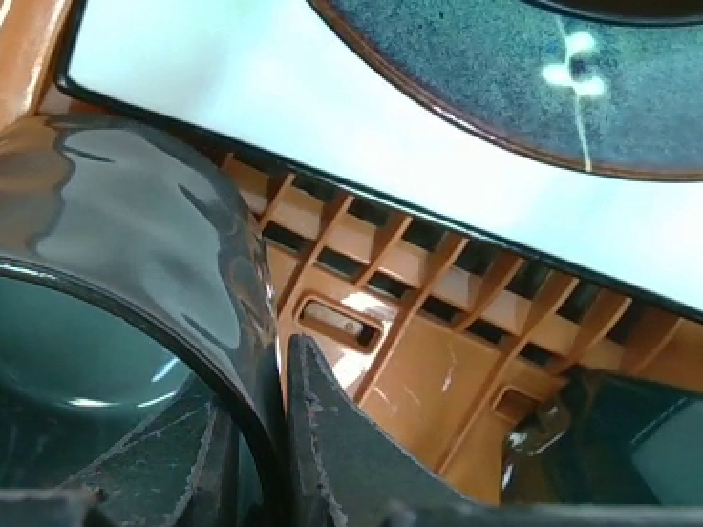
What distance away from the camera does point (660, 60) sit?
16.3cm

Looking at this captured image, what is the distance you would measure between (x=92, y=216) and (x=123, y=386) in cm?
6.6

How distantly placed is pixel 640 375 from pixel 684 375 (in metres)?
0.013

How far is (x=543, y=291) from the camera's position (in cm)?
20.8

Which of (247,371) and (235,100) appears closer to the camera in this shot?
(247,371)

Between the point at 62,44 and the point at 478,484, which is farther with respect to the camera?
the point at 478,484

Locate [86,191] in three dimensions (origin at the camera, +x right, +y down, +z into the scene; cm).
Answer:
(-4.3, -1.2, 11.9)

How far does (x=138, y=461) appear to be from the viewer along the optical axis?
8.4 centimetres

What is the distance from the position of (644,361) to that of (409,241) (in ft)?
0.252

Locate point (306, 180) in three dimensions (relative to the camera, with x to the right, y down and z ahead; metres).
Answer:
(-0.012, -0.021, 0.189)

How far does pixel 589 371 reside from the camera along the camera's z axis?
215mm

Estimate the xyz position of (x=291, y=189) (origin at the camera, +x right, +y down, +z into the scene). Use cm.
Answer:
(-1.6, -1.9, 19.1)

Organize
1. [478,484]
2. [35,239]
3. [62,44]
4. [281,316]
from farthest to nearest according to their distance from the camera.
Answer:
[478,484], [281,316], [62,44], [35,239]

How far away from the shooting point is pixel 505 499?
0.223 meters

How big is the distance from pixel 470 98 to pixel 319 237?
5.7 centimetres

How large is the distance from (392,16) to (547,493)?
0.126 meters

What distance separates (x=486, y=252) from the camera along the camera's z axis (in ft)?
0.666

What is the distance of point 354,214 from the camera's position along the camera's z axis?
0.195 metres

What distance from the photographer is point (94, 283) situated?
95mm

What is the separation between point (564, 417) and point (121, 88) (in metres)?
0.142

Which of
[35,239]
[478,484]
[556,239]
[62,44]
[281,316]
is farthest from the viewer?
[478,484]

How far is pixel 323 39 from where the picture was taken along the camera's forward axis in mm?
159
